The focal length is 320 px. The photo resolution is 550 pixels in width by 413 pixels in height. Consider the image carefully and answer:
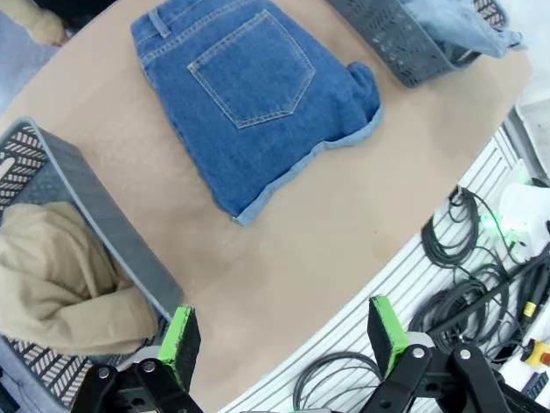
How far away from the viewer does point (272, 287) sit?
43.1cm

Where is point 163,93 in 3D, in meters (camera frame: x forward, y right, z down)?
(0.372, -0.144, -0.145)

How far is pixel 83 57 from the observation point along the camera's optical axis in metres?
0.38

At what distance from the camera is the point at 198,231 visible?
0.41 m

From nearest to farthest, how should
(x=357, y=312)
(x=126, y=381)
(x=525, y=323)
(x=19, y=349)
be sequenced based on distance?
(x=126, y=381) → (x=19, y=349) → (x=357, y=312) → (x=525, y=323)

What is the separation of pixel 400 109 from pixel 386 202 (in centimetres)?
14.9

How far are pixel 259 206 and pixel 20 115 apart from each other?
40.9cm

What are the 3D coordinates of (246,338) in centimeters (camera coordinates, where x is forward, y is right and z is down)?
(42.7, -4.1, 18.9)

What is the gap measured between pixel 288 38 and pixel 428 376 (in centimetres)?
39.4

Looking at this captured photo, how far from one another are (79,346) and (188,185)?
246 mm

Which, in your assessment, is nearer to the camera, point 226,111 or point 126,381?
point 126,381

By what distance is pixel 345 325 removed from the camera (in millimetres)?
602

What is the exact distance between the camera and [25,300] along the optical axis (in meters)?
0.23

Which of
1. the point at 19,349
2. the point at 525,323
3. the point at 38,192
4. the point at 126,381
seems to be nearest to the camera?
the point at 126,381

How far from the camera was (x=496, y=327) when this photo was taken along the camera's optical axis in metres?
0.66

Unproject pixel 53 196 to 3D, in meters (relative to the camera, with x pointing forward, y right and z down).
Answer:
(0.376, -0.318, -0.014)

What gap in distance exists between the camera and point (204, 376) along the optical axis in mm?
420

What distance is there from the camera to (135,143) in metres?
0.40

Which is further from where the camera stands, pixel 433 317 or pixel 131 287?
pixel 433 317

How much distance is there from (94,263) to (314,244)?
0.29 metres

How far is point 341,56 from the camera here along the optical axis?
43.8 cm

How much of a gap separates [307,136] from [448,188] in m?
0.27
